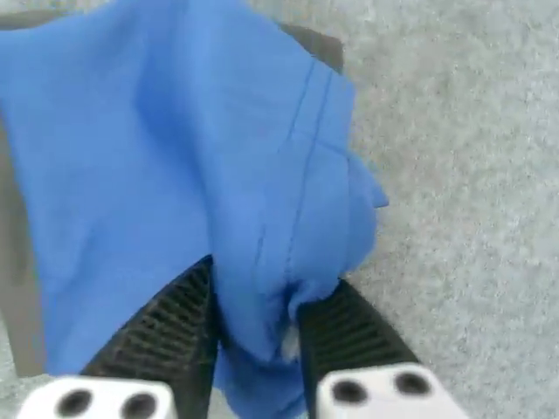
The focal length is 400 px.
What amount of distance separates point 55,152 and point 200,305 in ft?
0.312

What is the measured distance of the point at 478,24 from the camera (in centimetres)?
22.6

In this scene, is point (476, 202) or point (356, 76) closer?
point (356, 76)

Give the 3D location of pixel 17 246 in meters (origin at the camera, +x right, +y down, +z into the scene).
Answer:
(-0.113, 0.018, 0.175)

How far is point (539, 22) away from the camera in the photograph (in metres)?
0.234

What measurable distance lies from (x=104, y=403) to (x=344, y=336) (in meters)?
0.051

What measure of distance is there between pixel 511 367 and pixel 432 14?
23.2cm

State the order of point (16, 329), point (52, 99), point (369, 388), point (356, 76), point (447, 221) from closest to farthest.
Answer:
point (369, 388) < point (52, 99) < point (16, 329) < point (356, 76) < point (447, 221)

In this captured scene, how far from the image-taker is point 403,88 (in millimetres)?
220

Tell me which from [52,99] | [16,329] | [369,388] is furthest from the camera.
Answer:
[16,329]

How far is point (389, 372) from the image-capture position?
0.080m

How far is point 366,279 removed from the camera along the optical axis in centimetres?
23.3

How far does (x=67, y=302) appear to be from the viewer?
162mm

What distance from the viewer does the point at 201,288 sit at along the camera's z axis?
109 mm

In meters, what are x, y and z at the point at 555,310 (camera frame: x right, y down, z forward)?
(0.191, 0.072, 0.270)

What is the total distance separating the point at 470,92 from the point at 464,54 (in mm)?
21

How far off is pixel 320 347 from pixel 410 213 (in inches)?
6.39

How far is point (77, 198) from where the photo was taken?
0.516ft

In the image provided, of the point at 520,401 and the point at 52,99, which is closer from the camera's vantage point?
the point at 52,99

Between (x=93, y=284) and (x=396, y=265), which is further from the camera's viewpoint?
(x=396, y=265)

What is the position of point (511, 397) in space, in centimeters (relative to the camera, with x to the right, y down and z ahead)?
(16.3, 13.3, 27.2)

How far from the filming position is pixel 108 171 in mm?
155

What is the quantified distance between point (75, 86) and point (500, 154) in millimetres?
231
